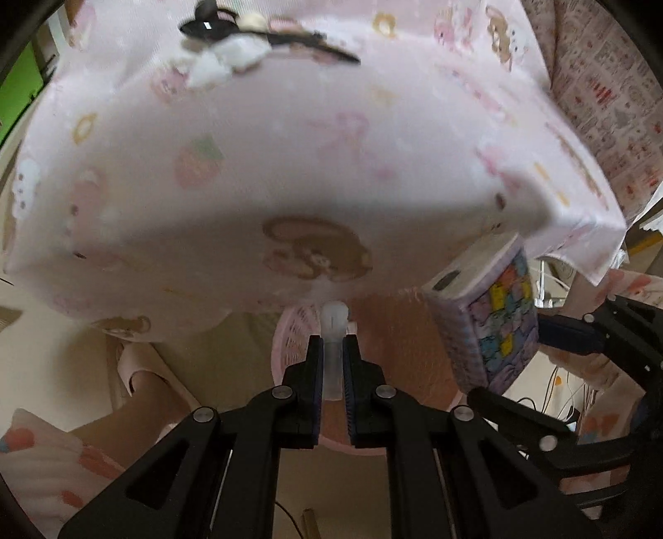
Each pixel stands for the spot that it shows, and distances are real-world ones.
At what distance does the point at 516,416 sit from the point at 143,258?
167 millimetres

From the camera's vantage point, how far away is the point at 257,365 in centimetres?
45.1

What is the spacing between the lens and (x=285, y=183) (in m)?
0.084

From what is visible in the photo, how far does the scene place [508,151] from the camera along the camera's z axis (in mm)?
108

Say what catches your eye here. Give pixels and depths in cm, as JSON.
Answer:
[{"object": "small translucent white tube", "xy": [332, 327], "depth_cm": 13.1}, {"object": "pink lattice-walled bin", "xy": [286, 344], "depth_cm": 28.2}, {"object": "box", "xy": [497, 327], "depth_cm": 8.4}, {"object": "pink cartoon-print cloth", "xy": [289, 165], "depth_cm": 8.7}]

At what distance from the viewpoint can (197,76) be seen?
107 millimetres

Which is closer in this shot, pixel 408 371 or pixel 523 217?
pixel 523 217

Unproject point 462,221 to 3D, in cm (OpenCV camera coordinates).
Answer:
(5.7, -2.4, 9.7)

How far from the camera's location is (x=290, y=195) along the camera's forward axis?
0.083m

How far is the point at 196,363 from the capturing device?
0.434 meters

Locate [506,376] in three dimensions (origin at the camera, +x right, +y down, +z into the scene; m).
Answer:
(0.083, 0.047, 0.092)

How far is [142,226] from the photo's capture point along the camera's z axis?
2.98 inches

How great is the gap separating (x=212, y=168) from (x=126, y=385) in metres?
0.503

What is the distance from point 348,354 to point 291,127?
9.9 cm

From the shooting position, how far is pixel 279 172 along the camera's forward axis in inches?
3.36

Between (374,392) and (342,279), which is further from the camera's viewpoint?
(342,279)

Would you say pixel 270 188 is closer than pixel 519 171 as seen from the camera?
Yes

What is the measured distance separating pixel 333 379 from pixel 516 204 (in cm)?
12.7
